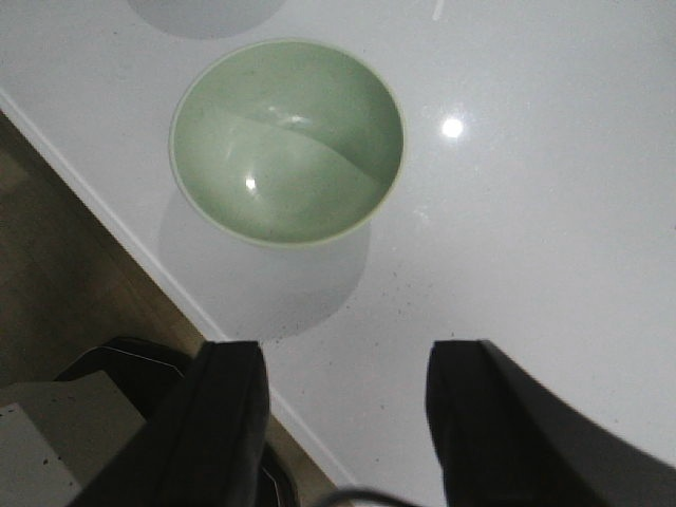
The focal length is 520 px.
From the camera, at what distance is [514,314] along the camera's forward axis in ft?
1.078

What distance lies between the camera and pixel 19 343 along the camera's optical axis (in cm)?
105.8

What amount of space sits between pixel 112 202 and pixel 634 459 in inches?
13.32

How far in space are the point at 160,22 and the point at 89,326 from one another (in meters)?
0.850

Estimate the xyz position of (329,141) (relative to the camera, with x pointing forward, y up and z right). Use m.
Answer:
(0.349, 0.067, -0.004)

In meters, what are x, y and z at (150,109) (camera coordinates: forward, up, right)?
(0.366, 0.092, -0.129)

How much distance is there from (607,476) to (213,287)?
0.936ft

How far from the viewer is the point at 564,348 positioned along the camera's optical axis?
32.3cm

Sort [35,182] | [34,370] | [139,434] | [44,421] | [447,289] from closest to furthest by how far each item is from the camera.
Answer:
[139,434] → [447,289] → [44,421] → [34,370] → [35,182]

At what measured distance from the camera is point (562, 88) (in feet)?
1.246

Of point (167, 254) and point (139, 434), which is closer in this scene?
point (139, 434)

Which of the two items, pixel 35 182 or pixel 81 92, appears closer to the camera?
pixel 81 92

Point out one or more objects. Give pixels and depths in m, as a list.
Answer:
- green bowl (287,141): 0.355 m

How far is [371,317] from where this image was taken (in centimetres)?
32.6

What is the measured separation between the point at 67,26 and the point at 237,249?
216 millimetres

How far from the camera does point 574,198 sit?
1.159ft

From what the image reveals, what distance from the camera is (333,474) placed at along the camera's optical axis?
300mm

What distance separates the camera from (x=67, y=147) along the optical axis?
0.358 metres
